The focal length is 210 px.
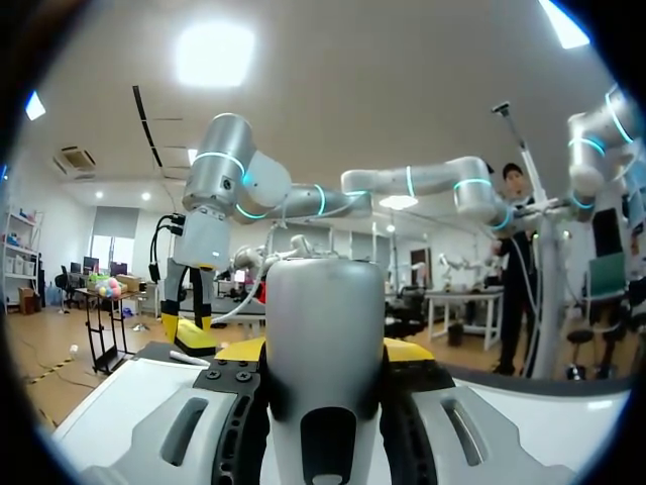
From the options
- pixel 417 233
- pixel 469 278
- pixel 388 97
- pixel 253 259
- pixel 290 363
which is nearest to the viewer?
pixel 290 363

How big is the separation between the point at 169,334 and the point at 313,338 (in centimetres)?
30.5

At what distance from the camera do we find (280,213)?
1.649 ft

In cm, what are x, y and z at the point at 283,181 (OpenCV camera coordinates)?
(-9.1, -13.8, 41.0)

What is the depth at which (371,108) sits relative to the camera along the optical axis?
5.999 feet

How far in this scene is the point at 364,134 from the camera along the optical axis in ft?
7.485

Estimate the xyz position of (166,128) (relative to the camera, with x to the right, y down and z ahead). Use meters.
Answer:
(-1.950, -1.458, 1.701)

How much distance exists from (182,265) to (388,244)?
5.347m

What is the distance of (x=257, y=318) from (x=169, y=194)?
3470mm

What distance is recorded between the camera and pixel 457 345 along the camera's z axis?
243.7 cm

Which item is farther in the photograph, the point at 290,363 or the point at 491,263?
the point at 491,263

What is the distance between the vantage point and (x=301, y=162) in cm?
292.6

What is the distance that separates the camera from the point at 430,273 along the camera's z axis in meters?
5.183

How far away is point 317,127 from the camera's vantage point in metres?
2.178

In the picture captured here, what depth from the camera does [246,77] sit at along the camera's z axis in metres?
1.333

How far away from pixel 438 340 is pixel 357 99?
344.9 centimetres

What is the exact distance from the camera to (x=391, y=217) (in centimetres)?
465.3

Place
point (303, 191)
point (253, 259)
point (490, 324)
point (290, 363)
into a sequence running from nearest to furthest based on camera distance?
point (290, 363) → point (303, 191) → point (253, 259) → point (490, 324)

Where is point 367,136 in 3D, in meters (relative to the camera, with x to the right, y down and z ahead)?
(0.485, -1.377, 2.319)

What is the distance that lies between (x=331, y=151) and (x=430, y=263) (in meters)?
4.099

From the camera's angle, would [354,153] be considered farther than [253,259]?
Yes

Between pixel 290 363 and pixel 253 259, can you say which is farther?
pixel 253 259

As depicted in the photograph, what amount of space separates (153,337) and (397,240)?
18.392ft
